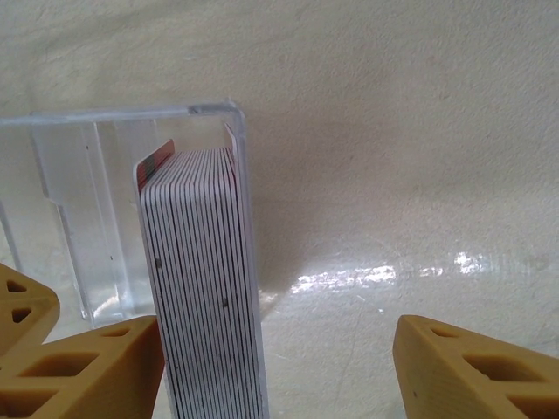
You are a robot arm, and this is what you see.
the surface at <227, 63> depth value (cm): 13
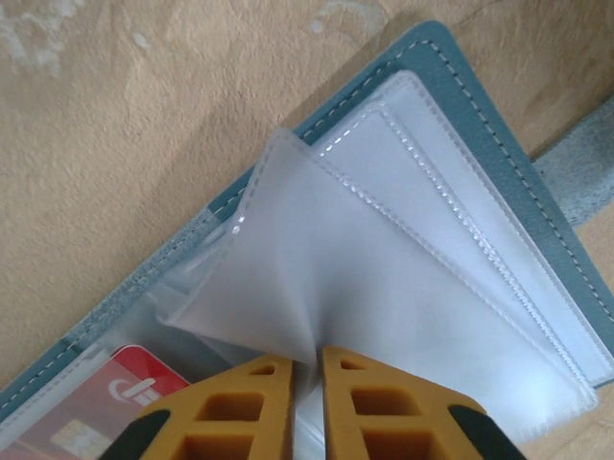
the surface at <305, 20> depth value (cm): 7
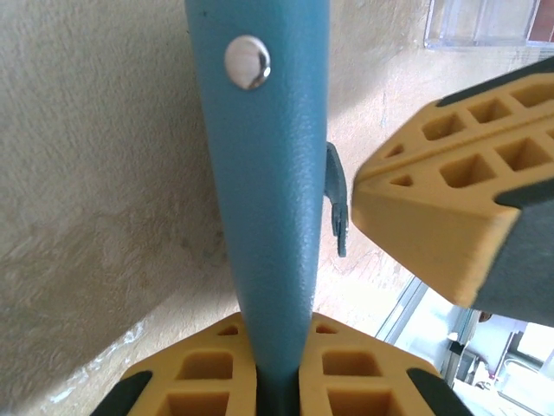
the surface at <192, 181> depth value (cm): 10
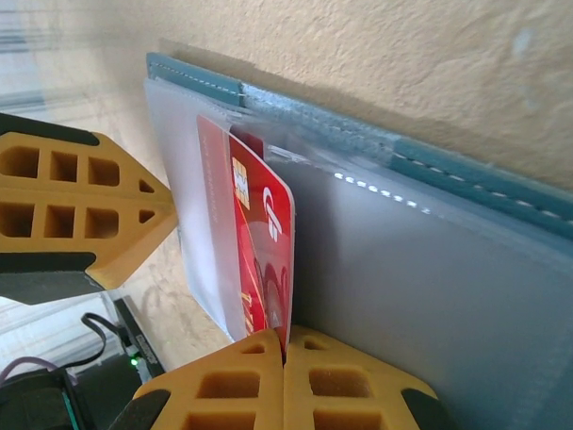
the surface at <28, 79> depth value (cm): 47
